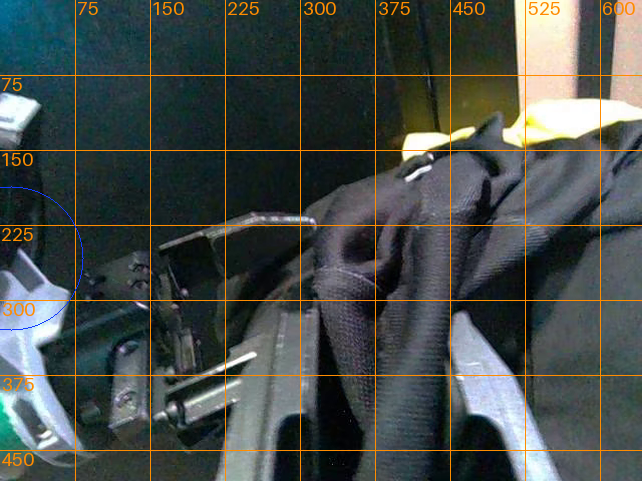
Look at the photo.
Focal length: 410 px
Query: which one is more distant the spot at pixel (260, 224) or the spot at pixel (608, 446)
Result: spot at pixel (260, 224)
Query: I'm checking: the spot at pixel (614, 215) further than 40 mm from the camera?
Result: Yes.
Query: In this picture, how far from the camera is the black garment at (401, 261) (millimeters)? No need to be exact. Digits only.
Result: 90
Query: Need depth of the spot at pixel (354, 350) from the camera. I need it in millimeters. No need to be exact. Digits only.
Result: 75
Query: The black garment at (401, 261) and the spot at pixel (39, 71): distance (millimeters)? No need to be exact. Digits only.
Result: 317
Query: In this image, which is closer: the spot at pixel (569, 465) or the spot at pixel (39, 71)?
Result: spot at pixel (569, 465)
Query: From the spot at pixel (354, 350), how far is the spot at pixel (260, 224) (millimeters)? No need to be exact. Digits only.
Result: 122
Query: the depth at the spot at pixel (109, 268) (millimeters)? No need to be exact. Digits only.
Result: 167
